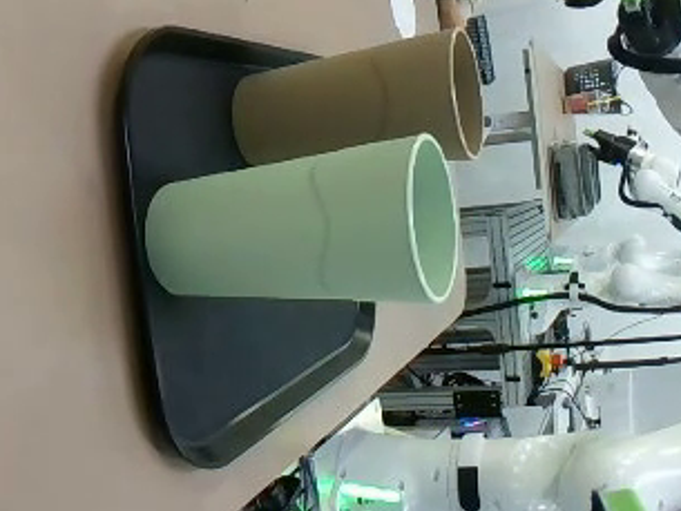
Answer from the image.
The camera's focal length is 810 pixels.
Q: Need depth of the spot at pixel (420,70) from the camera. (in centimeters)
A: The camera is 47.7 cm from the spot at pixel (420,70).
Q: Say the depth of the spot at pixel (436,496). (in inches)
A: 37.9 in from the camera.
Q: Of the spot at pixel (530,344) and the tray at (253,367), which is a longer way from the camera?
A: Farther: the spot at pixel (530,344)
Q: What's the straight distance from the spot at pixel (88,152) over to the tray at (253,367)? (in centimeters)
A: About 20.4 cm, straight-line.
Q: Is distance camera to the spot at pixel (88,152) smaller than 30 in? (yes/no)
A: Yes
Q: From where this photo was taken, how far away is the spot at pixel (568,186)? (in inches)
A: The camera is 96.7 in from the spot at pixel (568,186).
